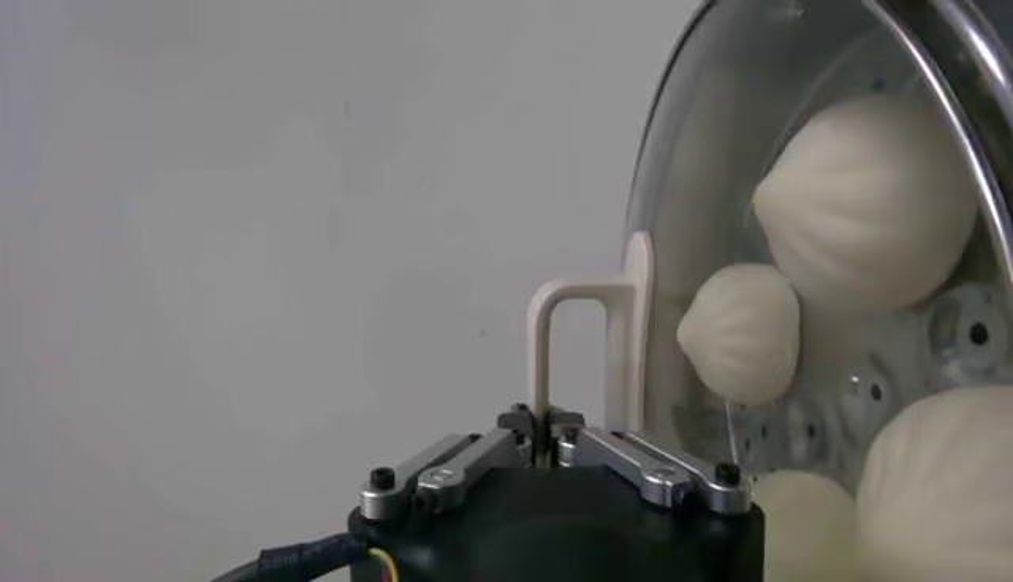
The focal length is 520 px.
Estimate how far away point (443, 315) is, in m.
0.539
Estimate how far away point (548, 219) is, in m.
0.519
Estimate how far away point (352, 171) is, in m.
0.506
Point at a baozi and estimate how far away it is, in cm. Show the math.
Position in the image: (736, 334)
Opposite edges: (738, 264), (738, 402)
Size in pixels = 402 - 264 = 138 px
Actual size ≈ 7.4 cm
Distance = focal length * actual size / size in pixels = 520 * 7.4 / 138 = 27.9 cm
